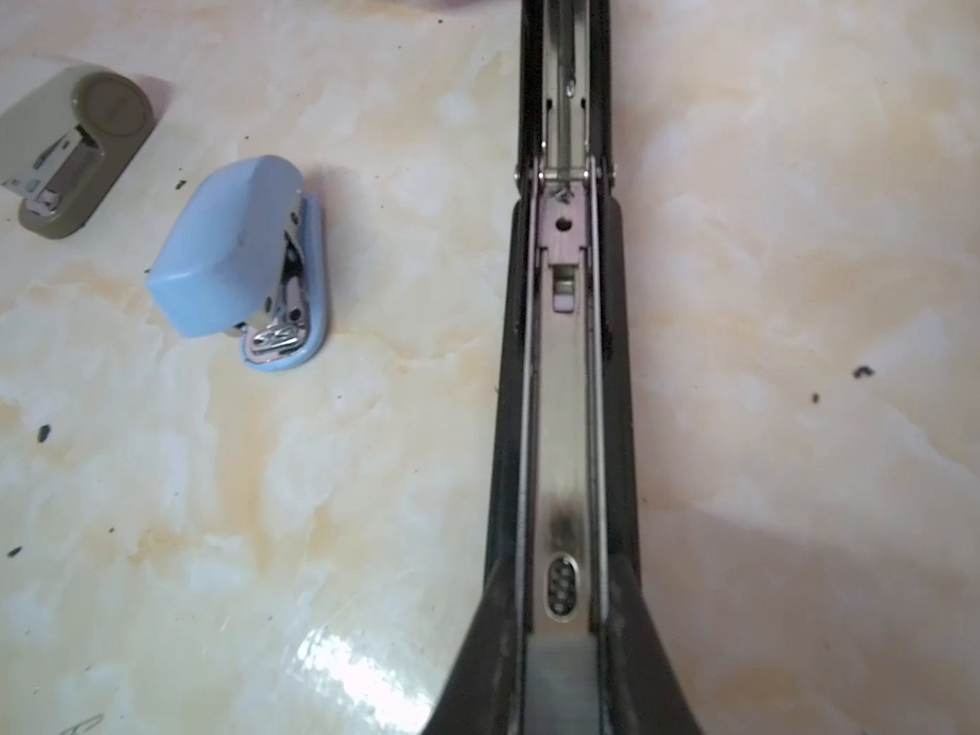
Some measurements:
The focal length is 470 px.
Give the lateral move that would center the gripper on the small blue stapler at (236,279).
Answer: 80 mm left.
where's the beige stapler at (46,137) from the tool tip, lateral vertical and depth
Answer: 188 mm left, 65 mm up, 125 mm forward.
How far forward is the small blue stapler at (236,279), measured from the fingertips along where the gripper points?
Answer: About 50 mm.
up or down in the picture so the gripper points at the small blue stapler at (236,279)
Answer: Up.
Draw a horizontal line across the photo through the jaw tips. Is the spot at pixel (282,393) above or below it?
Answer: Above.
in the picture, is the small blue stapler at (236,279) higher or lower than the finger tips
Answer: Higher.
